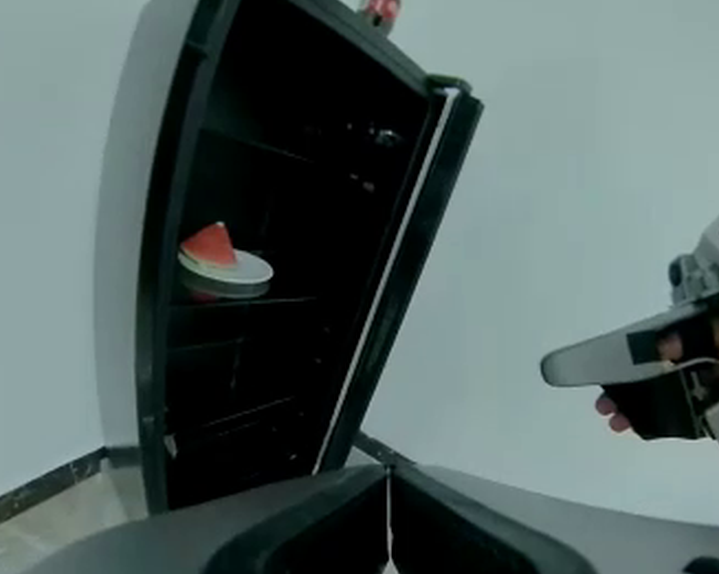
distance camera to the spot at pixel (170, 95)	27.2 centimetres
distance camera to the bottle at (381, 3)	42.9 centimetres
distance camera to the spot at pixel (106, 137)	46.4 centimetres
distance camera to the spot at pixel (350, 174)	59.1 centimetres
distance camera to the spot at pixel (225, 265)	53.7 centimetres
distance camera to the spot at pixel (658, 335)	15.7 centimetres
